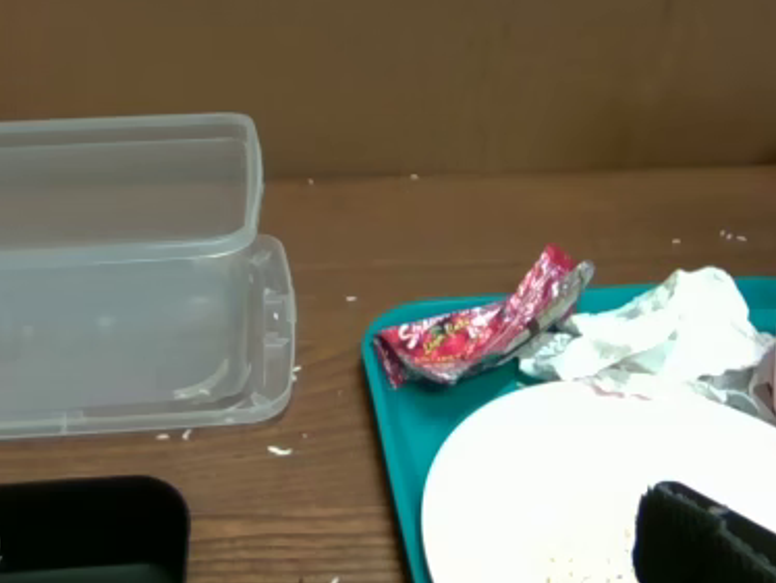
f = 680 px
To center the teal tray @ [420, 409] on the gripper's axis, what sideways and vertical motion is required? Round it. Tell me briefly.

The gripper should go 5cm to the right and 15cm down.

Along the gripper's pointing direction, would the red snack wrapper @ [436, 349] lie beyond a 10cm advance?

Yes.

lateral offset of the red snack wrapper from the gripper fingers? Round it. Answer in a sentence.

Taken left-right from the claw, the red snack wrapper is located 6cm to the right.

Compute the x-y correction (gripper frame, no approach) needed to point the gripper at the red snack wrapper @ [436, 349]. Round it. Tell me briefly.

The gripper should go 6cm to the right and 13cm down.

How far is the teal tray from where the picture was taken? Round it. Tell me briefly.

The teal tray appears at a camera distance of 35cm.

